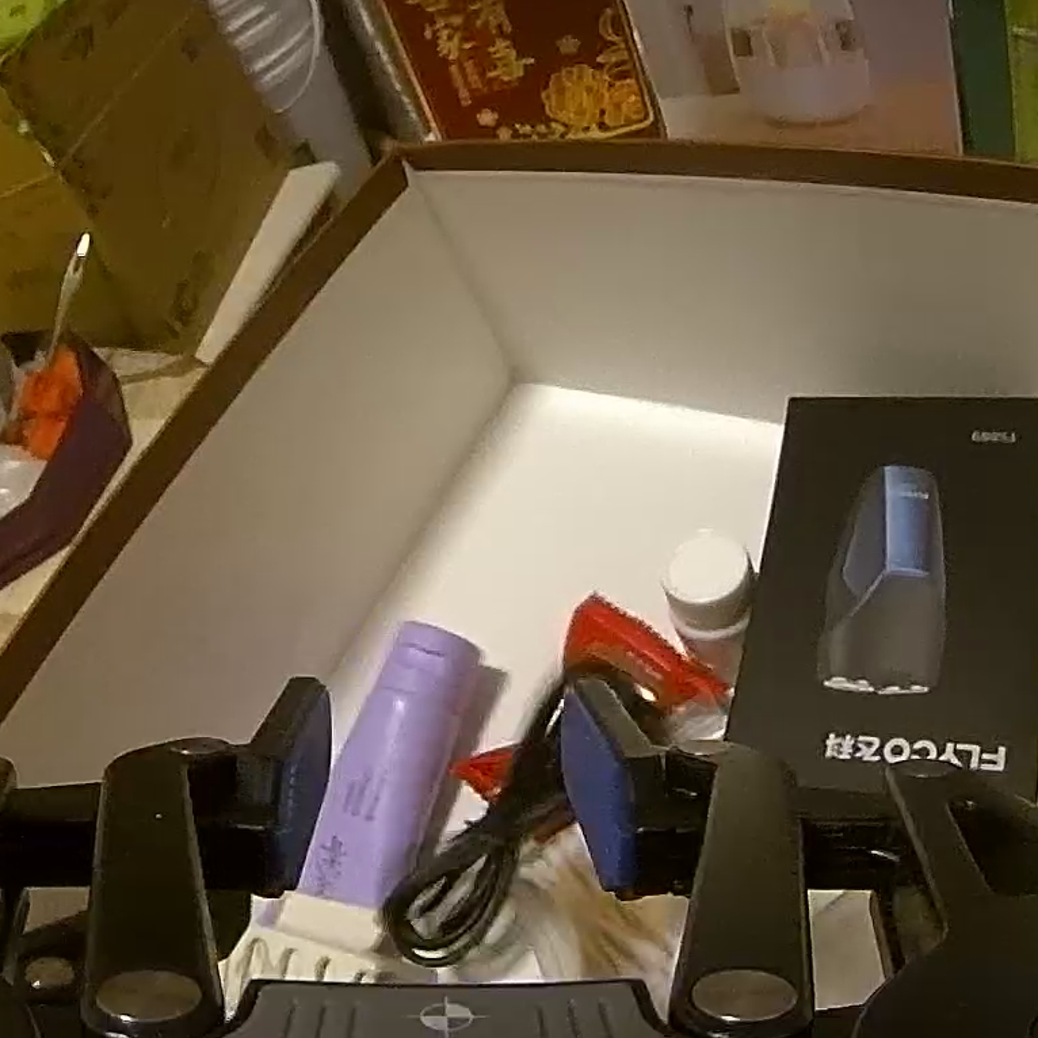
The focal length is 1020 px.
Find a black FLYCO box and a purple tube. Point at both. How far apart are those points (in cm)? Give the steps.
Black FLYCO box: pixel (903, 590), depth ≈ 23.4 cm
Purple tube: pixel (390, 767), depth ≈ 28.6 cm
Offset in the image plane ≈ 14.2 cm
Depth offset = 28.6 - 23.4 = 5.2 cm
Distance = √(offset in the image plane² + depth offset²) = √(14.2² + 5.2²) = 15.1 cm
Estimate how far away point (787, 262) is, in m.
0.275
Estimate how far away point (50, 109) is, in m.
0.927
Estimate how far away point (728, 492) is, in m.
0.328
